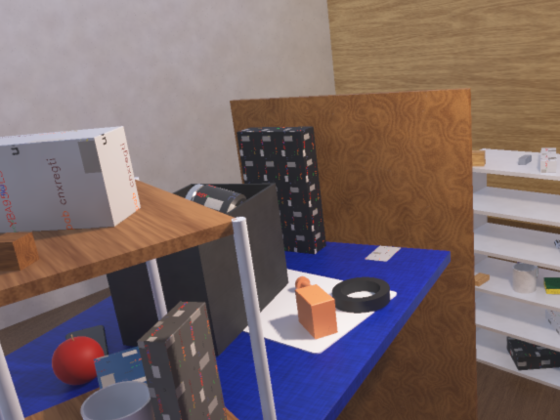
From the viewpoint of this shot, is the block at x=316, y=311 under 49 cm away?
Answer:
no
From the box at x=292, y=180, how far is the spot at pixel x=269, y=301?
Answer:
Estimated: 32.6 cm.
Depth to the card at x=382, y=253, please.
Answer:
The camera is 137.9 cm from the card at x=382, y=253.
Pick the nearer of the spot at pixel x=93, y=390 and the box at x=292, y=180.
Answer:
The spot at pixel x=93, y=390 is closest.
Work out how far the spot at pixel x=269, y=301 is from the camera's viewpoint.
Answer:
It's roughly 119.8 cm from the lens.
Please tell me the depth of the spot at pixel x=68, y=216 as seen from the camera.
Answer:
Close to 69.7 cm.
Checking: how far is the block at x=316, y=311 from the spot at pixel x=115, y=369?
Answer:
~33.6 cm
So how far away from us is the spot at pixel x=444, y=368 in this picture?
Answer:
Close to 162.8 cm.
